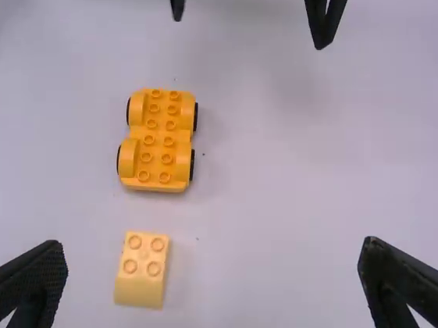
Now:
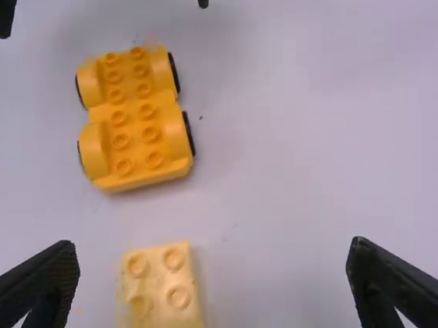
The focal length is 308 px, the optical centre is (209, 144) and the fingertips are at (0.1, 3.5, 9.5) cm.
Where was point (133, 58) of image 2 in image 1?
[170, 99]
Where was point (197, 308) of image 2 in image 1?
[162, 277]
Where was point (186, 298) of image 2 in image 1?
[158, 270]
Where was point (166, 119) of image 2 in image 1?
[180, 151]
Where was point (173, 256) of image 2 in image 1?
[157, 243]
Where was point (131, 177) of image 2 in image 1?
[146, 184]
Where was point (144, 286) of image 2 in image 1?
[135, 255]
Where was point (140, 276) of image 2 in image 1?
[134, 248]
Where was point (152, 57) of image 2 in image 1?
[183, 102]
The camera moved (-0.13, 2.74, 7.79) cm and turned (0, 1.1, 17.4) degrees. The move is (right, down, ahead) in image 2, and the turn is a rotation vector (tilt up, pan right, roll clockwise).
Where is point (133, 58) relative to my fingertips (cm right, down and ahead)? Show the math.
In image 1: (170, 99)
Lens distortion: small
Corrected for the turn = (170, 99) rotated by (0, -1.1, -17.4) degrees = (152, 114)
Disparity in y = 114 - 58 = 56 px
Pixels from centre = 114 - 144 = -30 px
Depth = (focal length * move down - pixels from centre * move ahead) / disparity = (308 * 2.74 - (-30) * 7.79) / 56 = (843.92 - (-233.7)) / 56 = 1077.62 / 56 = 19.2 cm
Right of the camera = (x - centre x) * depth / focal length = (133 - 209) * 19.2 / 308 = -4.7 cm
Down from the camera = (y - centre y) * depth / focal length = (58 - 144) * 19.2 / 308 = -5.4 cm
From the fingertips = (right, down, depth) - fingertips = (-4.7, -5.4, 19.2) - (0.1, 3.5, 9.5) = (-4.8, -8.9, 9.7) cm
Between the fingers? no
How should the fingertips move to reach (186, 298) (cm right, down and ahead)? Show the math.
In image 1: (158, 270)
Lens distortion: small
Corrected for the turn = (158, 270) rotated by (0, -1.1, -17.4) degrees = (192, 281)
Disparity in y = 281 - 298 = -17 px
Pixels from centre = 281 - 144 = 137 px
Depth = (focal length * move down - pixels from centre * move ahead) / disparity = (308 * 2.74 - 137 * 7.79) / (-17) = (843.92 - 1067.23) / (-17) = -223.31 / (-17) = 13.1 cm
Right of the camera = (x - centre x) * depth / focal length = (186 - 209) * 13.1 / 308 = -1.0 cm
Down from the camera = (y - centre y) * depth / focal length = (298 - 144) * 13.1 / 308 = 6.5 cm
From the fingertips = (right, down, depth) - fingertips = (-1.0, 6.5, 13.1) - (0.1, 3.5, 9.5) = (-1.1, 3.0, 3.6) cm
Between the fingers? no
